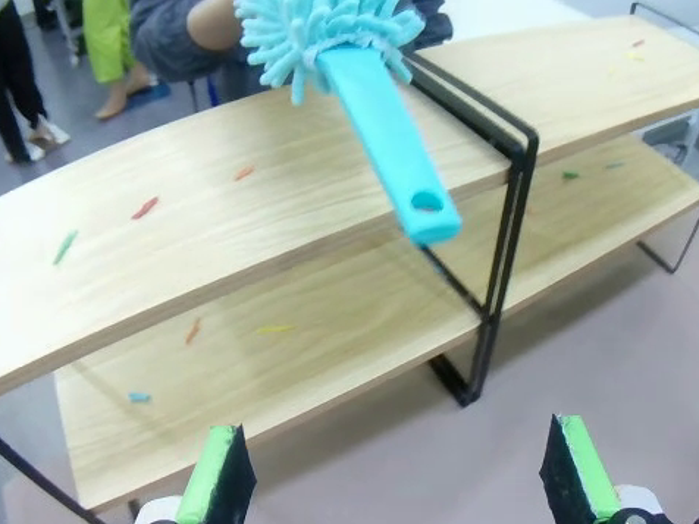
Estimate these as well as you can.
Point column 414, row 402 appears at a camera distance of 0.611 metres.
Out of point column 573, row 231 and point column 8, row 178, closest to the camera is point column 573, row 231.
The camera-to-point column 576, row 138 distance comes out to 0.376 metres.
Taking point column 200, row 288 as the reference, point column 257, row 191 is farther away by 0.056 metres.
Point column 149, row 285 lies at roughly 0.300 metres from the camera.
